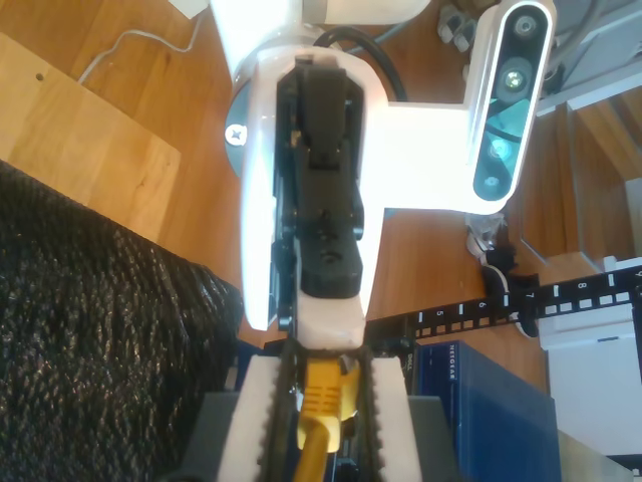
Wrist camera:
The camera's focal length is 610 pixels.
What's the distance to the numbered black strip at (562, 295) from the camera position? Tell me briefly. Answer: Around 0.51 meters.
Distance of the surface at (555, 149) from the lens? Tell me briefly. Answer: Roughly 3.28 meters.
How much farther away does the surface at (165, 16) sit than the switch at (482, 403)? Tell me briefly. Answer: I'd say 1.33 meters.
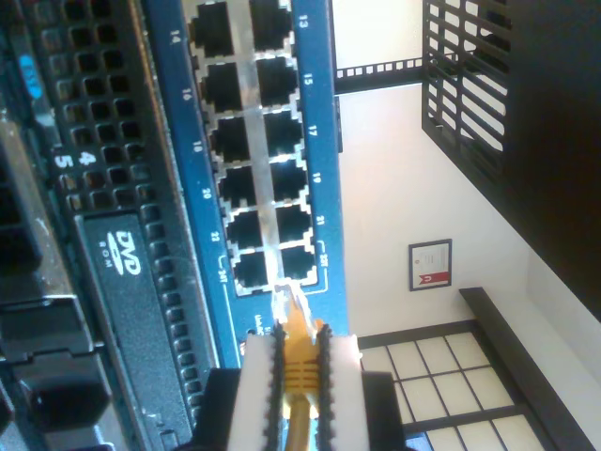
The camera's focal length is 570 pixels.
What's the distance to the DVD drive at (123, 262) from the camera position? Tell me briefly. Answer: Around 0.15 meters.
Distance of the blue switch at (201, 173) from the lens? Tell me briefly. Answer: Roughly 0.16 meters.
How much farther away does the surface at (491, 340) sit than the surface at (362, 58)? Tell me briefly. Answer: I'd say 1.17 meters.
